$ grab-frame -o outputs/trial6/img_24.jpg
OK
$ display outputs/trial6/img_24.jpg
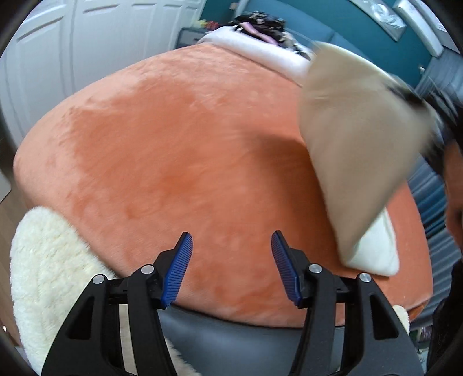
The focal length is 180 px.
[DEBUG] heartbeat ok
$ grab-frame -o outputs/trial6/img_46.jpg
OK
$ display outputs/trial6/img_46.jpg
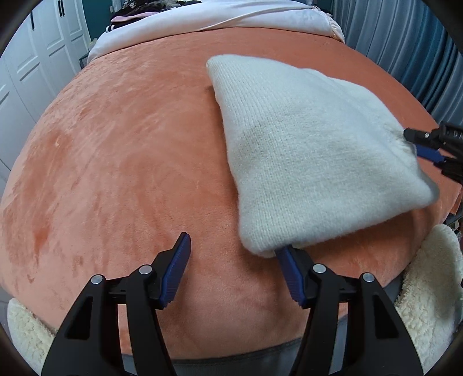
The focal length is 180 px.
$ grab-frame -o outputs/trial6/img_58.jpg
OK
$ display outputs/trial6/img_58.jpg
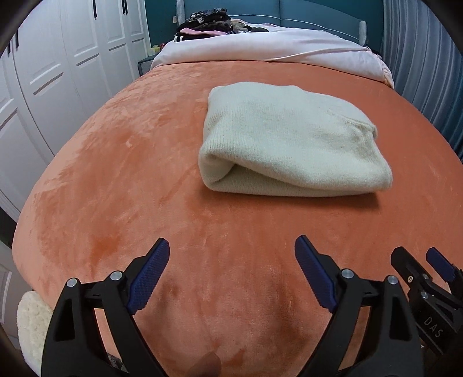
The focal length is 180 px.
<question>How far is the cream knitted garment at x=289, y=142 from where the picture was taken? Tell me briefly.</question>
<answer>Approximately 0.193 metres.</answer>
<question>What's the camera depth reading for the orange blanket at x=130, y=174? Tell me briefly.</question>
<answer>0.233 metres, roughly.</answer>
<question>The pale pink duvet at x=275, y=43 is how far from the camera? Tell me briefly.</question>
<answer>The depth is 0.681 metres.</answer>
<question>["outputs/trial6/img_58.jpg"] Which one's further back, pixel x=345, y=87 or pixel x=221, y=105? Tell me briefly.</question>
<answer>Probably pixel x=345, y=87.</answer>
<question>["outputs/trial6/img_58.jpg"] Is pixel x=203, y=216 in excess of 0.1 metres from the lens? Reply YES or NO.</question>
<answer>YES</answer>
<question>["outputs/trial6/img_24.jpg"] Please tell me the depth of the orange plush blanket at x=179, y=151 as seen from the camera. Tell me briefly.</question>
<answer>0.260 metres.</answer>
